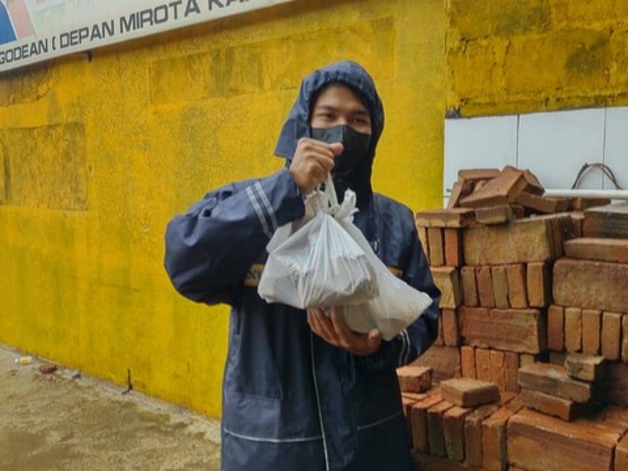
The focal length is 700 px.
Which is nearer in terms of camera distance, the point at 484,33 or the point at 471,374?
the point at 471,374

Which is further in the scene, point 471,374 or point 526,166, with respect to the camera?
point 526,166

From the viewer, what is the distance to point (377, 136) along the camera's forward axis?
80.3 inches

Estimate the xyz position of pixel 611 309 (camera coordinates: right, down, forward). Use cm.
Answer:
(92, 23, 214)

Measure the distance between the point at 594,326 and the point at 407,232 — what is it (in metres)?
0.70

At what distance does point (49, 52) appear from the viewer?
237 inches

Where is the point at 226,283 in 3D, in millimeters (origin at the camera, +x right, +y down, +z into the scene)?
(-219, 121, 1784)

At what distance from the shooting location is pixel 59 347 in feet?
21.4

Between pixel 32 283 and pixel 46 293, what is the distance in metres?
0.30

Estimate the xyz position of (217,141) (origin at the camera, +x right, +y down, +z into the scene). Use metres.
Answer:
(-0.65, -0.64, 4.82)

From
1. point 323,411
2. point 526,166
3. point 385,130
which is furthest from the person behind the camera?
point 385,130

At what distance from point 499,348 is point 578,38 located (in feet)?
4.24

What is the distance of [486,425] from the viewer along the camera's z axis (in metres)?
2.04

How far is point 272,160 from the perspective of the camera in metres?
4.43

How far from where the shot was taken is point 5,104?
6.89 m

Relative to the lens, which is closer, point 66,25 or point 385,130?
point 385,130

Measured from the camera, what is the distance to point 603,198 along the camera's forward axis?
8.66 ft

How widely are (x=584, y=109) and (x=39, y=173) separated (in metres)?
5.19

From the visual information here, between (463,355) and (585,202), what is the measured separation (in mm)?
788

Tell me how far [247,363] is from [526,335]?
0.98 metres

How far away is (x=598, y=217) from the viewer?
2.30 m

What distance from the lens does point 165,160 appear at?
5.23m

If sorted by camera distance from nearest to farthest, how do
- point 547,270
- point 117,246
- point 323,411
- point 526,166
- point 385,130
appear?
point 323,411 → point 547,270 → point 526,166 → point 385,130 → point 117,246
